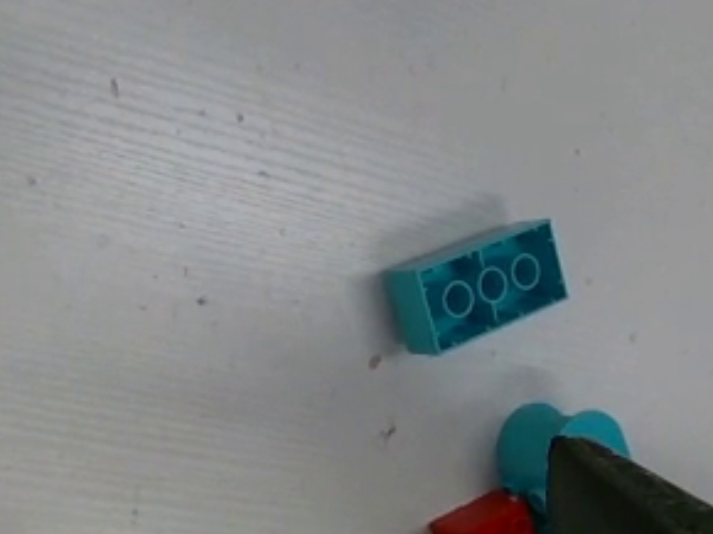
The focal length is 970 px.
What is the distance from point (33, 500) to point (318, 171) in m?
0.147

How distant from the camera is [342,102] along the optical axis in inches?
13.70

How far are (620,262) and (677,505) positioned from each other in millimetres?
315

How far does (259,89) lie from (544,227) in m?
0.118

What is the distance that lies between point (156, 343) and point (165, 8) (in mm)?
108

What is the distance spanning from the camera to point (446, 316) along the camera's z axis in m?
0.345

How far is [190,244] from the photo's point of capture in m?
0.316

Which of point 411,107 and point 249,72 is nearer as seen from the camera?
point 249,72

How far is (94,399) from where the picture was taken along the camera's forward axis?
298 millimetres

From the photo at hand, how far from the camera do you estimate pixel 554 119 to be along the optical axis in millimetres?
398

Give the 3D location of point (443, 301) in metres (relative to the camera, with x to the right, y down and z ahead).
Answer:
(0.030, 0.013, 0.341)

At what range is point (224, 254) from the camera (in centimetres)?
32.2

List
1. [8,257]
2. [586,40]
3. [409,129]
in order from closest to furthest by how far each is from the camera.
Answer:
[8,257] < [409,129] < [586,40]

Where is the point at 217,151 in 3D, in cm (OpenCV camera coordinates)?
(-4.7, -3.8, 32.2)

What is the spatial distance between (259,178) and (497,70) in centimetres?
11.3

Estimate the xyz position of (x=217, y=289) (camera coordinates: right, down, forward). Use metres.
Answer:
(-0.047, 0.008, 0.321)

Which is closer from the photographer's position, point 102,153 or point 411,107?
point 102,153

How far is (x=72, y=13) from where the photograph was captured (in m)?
0.299

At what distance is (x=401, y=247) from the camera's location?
359 millimetres

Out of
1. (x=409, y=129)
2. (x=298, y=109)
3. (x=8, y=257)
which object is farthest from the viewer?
(x=409, y=129)

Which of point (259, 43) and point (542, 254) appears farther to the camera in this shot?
point (542, 254)

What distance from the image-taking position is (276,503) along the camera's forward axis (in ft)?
1.079

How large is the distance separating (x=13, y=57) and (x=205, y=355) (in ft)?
0.361
